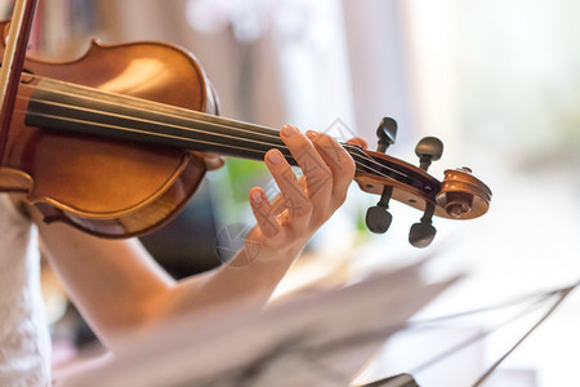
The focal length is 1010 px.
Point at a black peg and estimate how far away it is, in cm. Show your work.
Location: (380, 213)
Edges: (374, 232), (388, 187)
Size in the image = √((388 - 374)² + (232 - 187)²) = 47 px
Actual size ≈ 3.6 cm
Distance = focal length × actual size / size in the image = 1010 × 3.6 / 47 = 77.4 cm
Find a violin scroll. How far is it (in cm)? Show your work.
Location: (416, 186)
Edges: (352, 155), (485, 212)
Size in the image = √((485 - 352)² + (212 - 155)²) = 145 px
Actual size ≈ 11.5 cm
Distance = focal length × actual size / size in the image = 1010 × 11.5 / 145 = 80.1 cm
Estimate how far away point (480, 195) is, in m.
0.76
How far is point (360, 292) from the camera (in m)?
0.61
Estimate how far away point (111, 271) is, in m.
0.99
